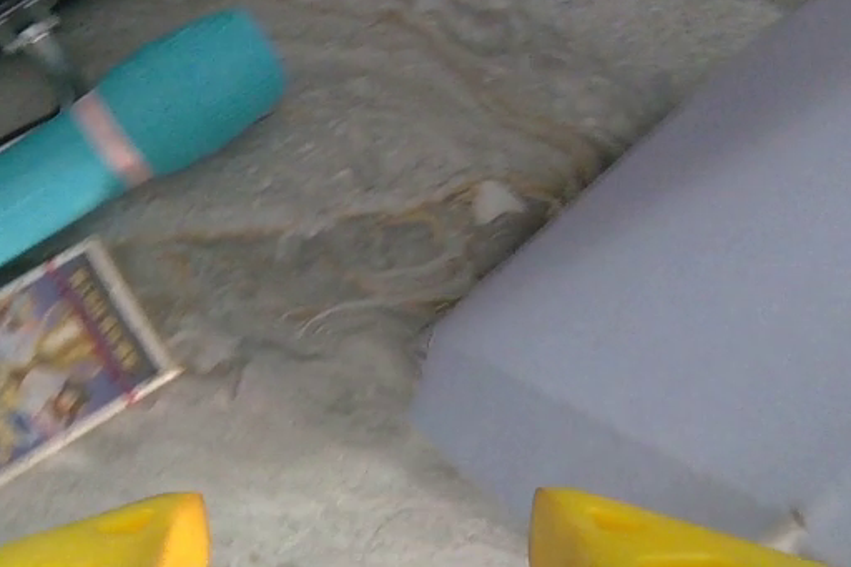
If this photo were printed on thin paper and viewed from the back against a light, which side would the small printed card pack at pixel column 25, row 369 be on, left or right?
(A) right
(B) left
(A)
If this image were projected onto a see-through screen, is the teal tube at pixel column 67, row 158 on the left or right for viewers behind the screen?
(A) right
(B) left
(A)
